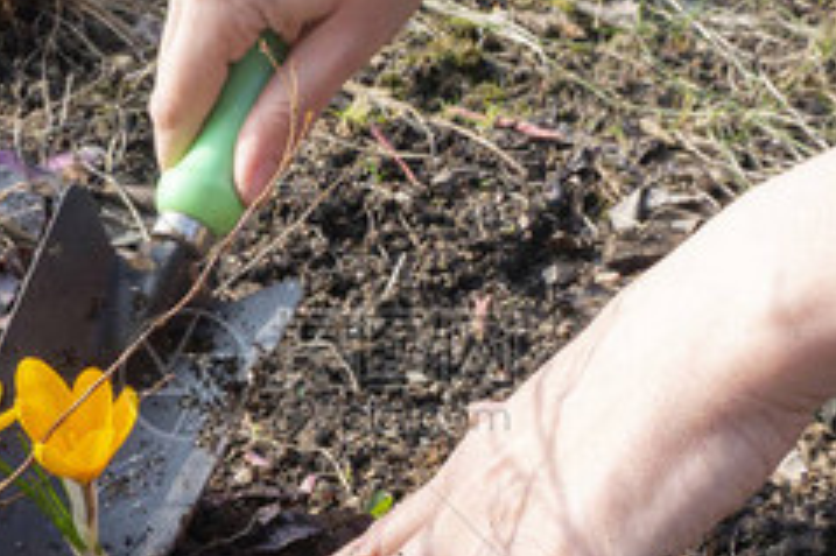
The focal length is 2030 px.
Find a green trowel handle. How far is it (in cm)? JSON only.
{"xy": [218, 145], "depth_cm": 56.6}
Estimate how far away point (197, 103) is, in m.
0.567
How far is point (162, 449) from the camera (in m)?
0.588
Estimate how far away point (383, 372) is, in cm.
69.0
